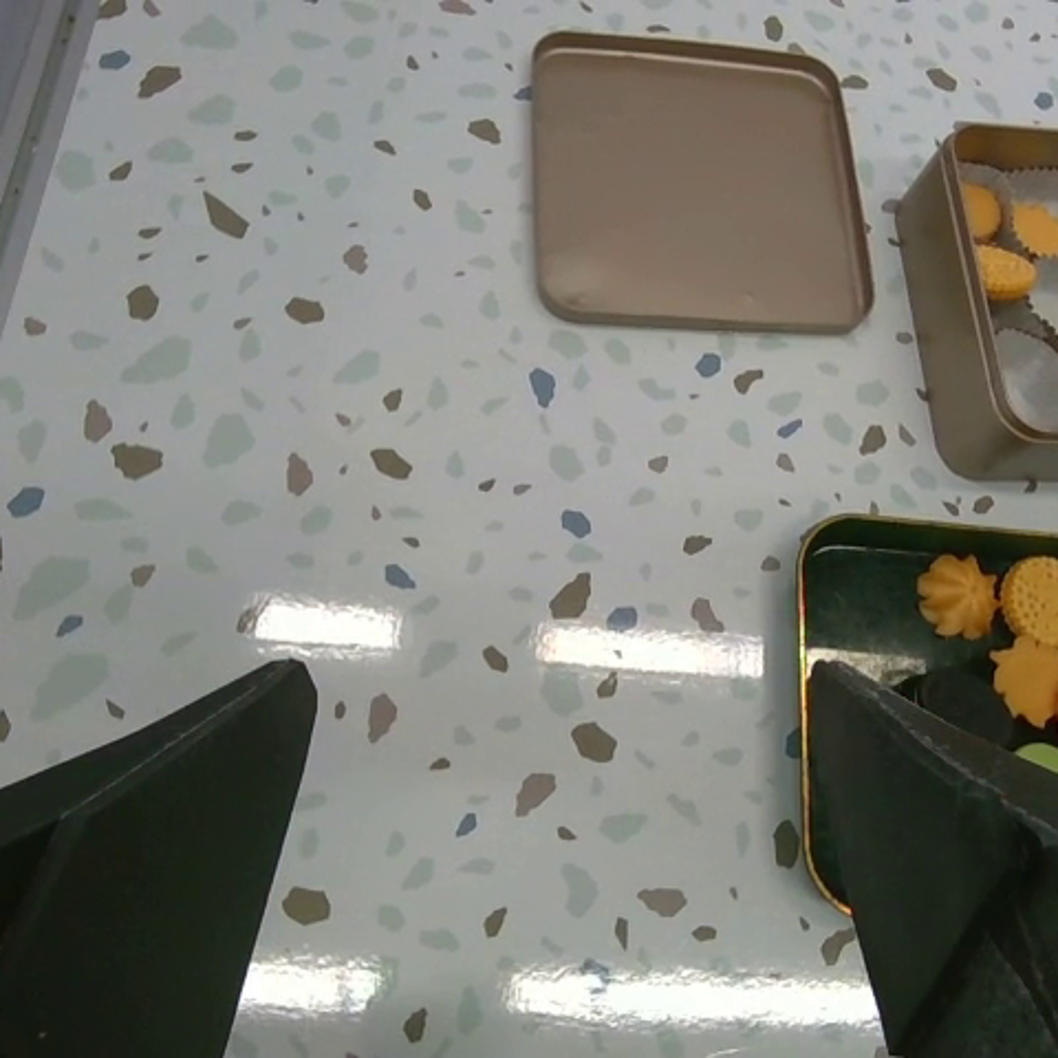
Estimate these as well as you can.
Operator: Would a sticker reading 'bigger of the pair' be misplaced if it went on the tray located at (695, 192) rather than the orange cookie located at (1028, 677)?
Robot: no
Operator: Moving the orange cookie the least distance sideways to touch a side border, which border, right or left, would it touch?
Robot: right
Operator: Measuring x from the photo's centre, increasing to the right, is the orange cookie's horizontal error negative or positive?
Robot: positive
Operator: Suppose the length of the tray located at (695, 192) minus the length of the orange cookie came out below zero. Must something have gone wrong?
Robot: yes
